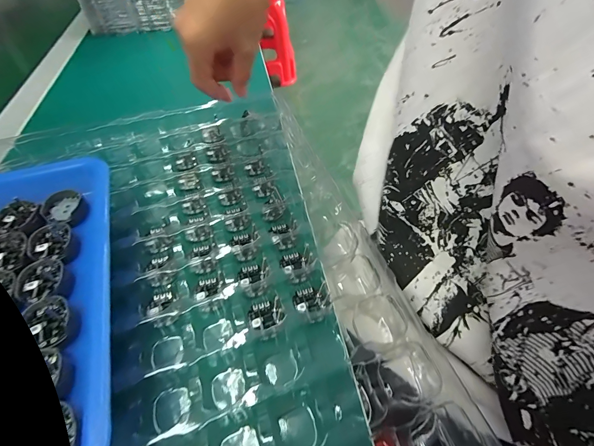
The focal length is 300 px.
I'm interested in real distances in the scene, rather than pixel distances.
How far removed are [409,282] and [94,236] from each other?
0.245 meters

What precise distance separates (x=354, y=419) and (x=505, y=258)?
4.91 inches

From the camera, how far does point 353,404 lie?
0.573ft

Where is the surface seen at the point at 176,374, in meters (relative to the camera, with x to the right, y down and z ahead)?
(-0.072, 0.090, 0.181)

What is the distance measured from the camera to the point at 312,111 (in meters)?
1.548

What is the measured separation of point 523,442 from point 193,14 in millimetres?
386

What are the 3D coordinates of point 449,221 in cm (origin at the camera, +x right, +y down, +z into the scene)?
(11.7, -0.1, 23.6)

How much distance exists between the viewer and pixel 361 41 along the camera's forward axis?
7.152 ft

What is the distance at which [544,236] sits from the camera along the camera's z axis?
0.503 ft

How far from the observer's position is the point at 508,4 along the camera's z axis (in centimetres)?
15.8

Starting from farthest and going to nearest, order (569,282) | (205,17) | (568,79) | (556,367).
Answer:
(205,17)
(556,367)
(569,282)
(568,79)

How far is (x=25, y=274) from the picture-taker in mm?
181

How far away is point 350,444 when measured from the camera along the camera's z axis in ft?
0.516

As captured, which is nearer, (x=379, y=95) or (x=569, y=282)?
(x=569, y=282)

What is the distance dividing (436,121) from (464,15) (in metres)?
0.060

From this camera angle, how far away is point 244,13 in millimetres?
240

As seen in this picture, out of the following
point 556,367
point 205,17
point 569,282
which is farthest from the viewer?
point 205,17

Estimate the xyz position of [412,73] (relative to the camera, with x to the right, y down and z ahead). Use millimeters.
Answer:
(77, -99, 201)

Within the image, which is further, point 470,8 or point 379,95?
point 379,95

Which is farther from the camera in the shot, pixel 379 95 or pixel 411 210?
pixel 379 95

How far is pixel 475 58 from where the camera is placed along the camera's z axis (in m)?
0.186

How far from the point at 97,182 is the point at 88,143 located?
0.116 metres

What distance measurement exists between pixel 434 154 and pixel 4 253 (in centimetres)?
29.7
